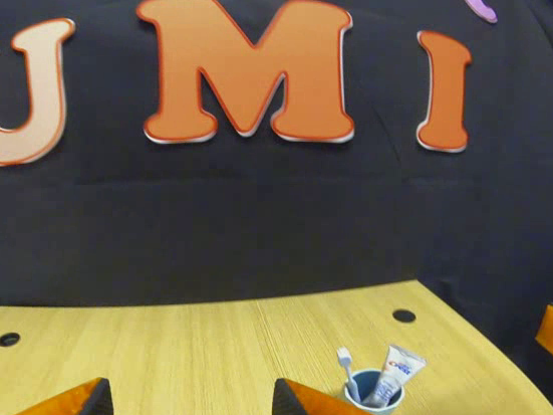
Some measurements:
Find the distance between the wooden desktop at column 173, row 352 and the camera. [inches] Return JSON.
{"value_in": 15.8}

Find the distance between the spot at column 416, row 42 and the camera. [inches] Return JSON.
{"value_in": 17.4}

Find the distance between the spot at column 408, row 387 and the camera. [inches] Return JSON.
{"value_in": 14.3}

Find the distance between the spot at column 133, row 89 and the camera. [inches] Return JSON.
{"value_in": 14.8}

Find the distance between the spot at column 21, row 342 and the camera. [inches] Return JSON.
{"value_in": 13.6}

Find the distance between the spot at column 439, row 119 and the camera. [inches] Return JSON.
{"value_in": 19.1}

